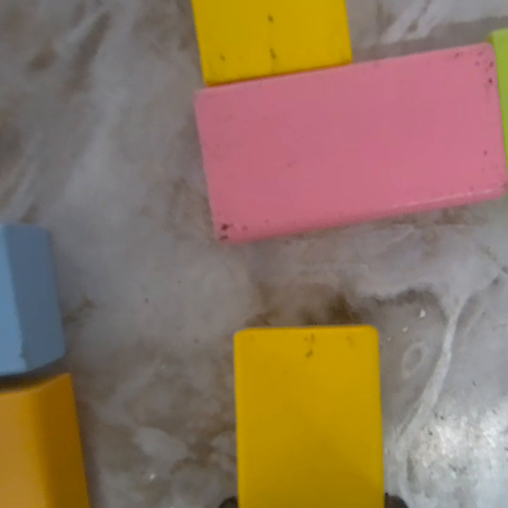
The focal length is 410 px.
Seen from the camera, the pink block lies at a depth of 8.1 centimeters.
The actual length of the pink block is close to 5.9 centimeters.
